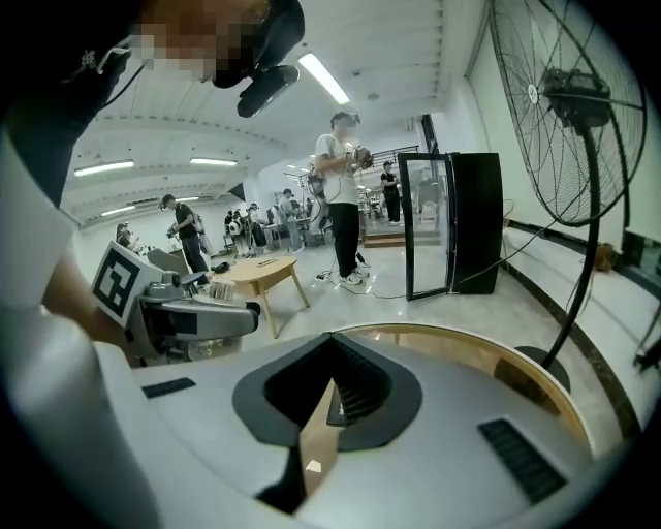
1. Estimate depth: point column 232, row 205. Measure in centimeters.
~482.3 cm
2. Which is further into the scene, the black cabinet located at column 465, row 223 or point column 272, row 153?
point column 272, row 153
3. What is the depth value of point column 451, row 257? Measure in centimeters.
~101.2 cm
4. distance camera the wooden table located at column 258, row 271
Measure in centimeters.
~102.2 cm
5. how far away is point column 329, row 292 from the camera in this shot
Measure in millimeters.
~1530 mm
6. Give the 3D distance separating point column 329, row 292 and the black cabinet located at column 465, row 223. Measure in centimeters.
~129.6 cm
